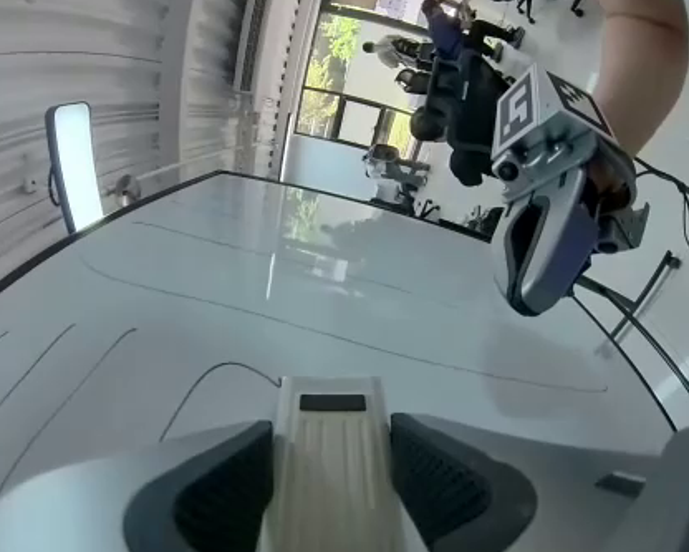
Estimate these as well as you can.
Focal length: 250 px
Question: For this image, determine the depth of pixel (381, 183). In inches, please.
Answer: I'd estimate 174.1 in.

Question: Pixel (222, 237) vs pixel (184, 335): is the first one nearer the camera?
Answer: No

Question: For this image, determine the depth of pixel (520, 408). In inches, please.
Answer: 7.5 in or so.

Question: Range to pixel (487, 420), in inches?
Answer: 6.9 in or so.

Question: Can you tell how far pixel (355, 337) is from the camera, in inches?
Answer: Approximately 8.7 in.

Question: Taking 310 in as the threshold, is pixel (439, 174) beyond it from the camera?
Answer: No

